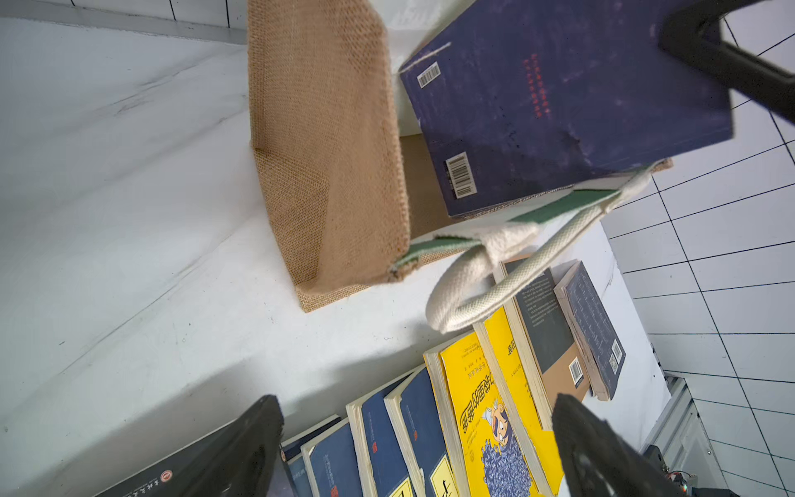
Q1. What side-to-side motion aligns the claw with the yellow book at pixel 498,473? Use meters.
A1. right: 0.094 meters

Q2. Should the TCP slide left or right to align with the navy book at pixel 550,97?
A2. right

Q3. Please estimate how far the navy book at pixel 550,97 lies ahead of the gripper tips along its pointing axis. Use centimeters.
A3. about 16.9 centimeters

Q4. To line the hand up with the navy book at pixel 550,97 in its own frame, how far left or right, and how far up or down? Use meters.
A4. right: 0.102 meters, up: 0.089 meters

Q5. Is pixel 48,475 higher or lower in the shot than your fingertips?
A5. lower

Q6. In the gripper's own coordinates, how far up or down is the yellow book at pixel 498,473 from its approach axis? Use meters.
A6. down: 0.254 meters

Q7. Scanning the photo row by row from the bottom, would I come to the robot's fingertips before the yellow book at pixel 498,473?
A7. no

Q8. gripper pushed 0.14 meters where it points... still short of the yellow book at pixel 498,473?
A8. no

